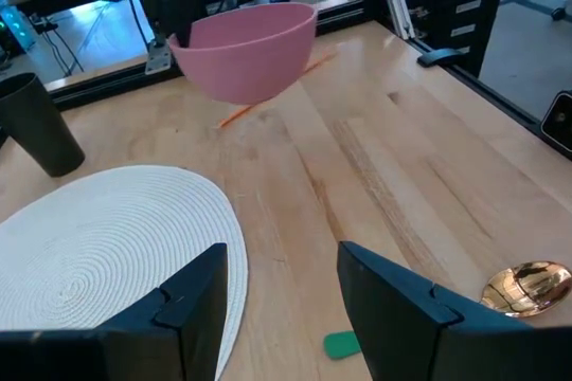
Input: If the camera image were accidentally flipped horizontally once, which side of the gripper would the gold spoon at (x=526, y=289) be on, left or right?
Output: Left.
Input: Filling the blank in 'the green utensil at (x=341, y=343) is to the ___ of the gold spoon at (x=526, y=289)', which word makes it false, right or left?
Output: Right.
